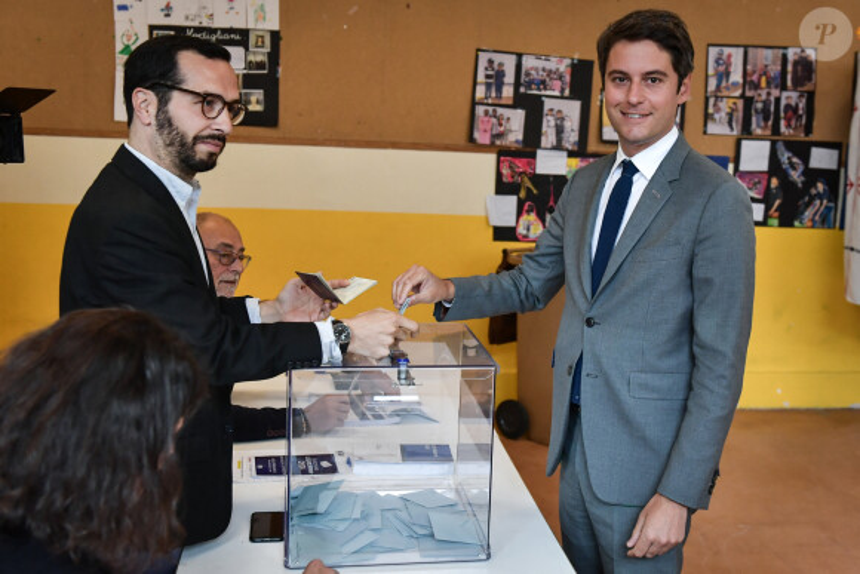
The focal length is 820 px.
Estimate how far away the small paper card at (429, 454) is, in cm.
166.3
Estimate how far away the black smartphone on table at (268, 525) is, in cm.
164.0
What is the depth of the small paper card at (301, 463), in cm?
154.8
